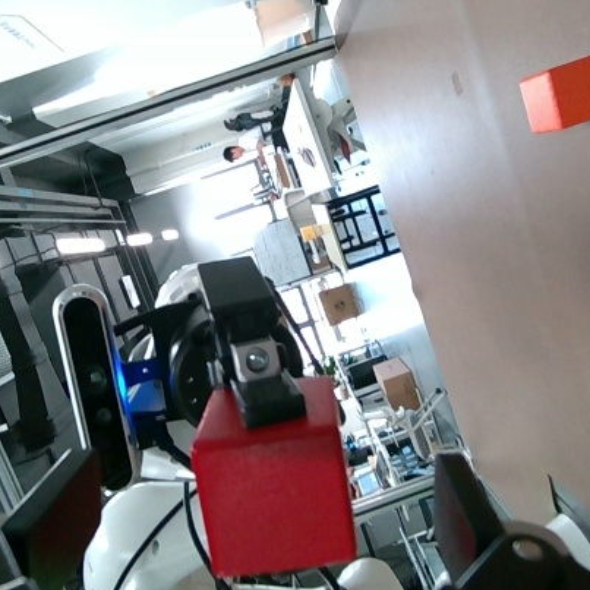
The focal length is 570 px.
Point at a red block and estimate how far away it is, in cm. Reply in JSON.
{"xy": [567, 95], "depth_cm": 45.8}
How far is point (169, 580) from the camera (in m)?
0.587
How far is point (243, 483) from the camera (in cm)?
18.1
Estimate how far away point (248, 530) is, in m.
0.184
